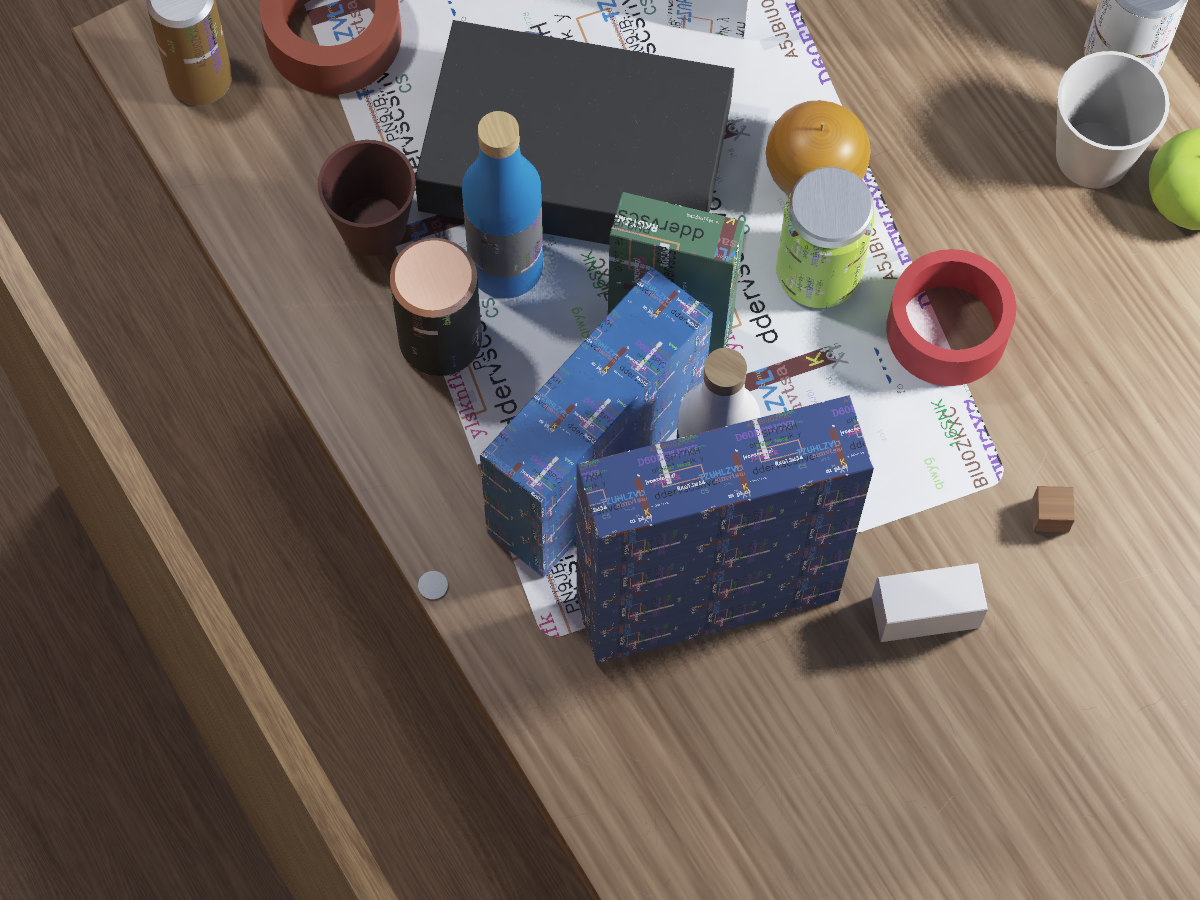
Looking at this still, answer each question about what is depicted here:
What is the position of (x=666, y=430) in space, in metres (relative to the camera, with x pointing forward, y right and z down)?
(2.201, 0.052, -0.015)

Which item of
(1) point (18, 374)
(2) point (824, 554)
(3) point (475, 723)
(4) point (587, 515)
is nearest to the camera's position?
(4) point (587, 515)

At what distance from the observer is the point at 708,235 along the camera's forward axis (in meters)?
2.08

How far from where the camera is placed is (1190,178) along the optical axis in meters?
2.23

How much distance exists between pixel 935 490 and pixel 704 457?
0.35 metres

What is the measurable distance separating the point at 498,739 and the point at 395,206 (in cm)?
44.8

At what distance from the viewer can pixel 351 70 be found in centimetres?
230.0

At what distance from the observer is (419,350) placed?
7.204 feet

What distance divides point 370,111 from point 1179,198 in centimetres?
65.6

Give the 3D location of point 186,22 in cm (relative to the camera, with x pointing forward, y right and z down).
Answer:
(220.4, -32.1, -33.2)

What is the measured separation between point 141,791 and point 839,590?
111.6 cm

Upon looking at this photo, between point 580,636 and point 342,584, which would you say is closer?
point 580,636

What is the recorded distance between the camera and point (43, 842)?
117.58 inches

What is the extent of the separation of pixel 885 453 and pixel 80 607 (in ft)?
3.87

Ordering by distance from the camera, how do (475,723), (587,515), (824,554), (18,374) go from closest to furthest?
(587,515) < (824,554) < (18,374) < (475,723)

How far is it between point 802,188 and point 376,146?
34.0 cm

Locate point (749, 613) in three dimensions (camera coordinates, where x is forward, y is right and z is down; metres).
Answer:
(2.142, 0.113, 0.123)

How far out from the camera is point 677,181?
224.0 centimetres

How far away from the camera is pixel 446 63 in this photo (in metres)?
2.28

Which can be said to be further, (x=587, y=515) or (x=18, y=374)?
(x=18, y=374)

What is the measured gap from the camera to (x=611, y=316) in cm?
207.8

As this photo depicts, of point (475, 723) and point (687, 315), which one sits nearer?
point (687, 315)

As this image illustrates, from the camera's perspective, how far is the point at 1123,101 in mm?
2289
